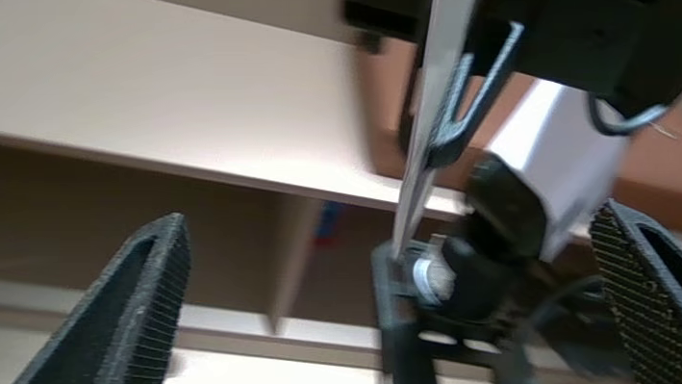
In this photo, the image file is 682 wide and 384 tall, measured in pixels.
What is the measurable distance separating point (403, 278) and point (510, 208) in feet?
0.406

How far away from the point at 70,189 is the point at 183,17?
0.412 m

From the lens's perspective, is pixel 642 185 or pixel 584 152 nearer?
pixel 584 152

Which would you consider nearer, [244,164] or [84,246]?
[244,164]

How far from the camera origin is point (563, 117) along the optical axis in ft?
1.502

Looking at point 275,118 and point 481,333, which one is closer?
point 481,333

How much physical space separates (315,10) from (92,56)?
0.442m

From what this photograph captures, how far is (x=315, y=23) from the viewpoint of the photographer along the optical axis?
1275 mm

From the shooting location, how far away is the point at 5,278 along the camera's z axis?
3.463 ft

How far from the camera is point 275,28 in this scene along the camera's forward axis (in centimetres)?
125.9

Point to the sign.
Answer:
(438,74)

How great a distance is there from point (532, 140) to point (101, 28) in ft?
2.783

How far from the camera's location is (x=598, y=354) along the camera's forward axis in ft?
4.139

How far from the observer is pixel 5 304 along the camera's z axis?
1.020 m

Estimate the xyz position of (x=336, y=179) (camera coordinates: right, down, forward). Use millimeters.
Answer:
(-7, -17, 957)

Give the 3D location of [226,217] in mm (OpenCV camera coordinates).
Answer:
(-247, 56, 1353)

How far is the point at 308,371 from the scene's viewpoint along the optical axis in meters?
1.164

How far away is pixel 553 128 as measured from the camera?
18.24 inches
